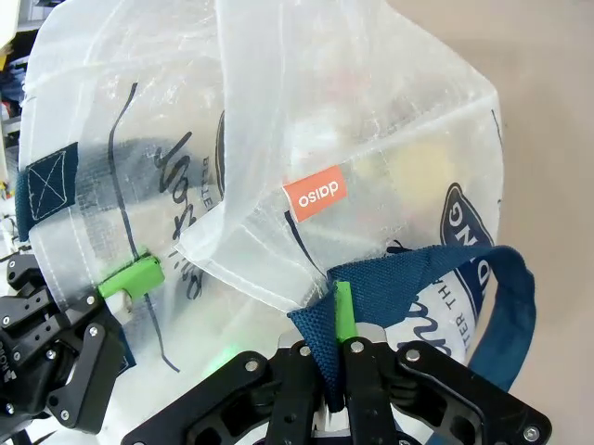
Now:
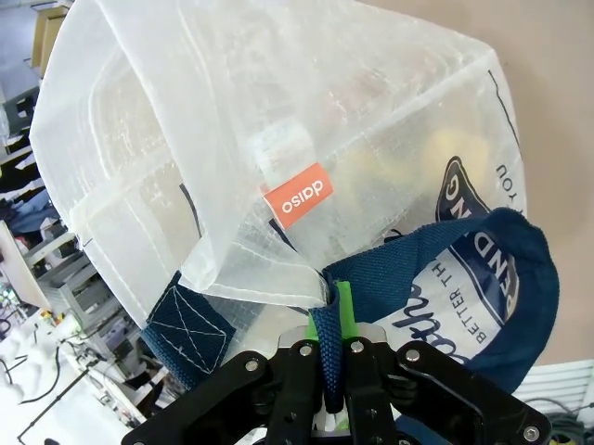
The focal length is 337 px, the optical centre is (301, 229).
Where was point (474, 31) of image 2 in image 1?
[504, 88]
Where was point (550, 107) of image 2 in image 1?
[544, 187]
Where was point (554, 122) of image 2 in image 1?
[542, 203]
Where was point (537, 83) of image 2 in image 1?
[542, 161]
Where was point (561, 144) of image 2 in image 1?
[540, 226]
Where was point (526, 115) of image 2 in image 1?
[518, 185]
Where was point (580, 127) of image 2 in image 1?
[565, 219]
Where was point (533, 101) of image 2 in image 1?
[530, 175]
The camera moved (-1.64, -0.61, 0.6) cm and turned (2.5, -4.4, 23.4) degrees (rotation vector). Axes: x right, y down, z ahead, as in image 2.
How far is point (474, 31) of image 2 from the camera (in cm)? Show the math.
In image 1: (504, 88)
Lens distortion: too large to triangulate
Estimated depth ≈ 24.2 cm
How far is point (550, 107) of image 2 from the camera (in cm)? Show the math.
In image 1: (544, 187)
Lens distortion: too large to triangulate
Estimated depth ≈ 23.8 cm
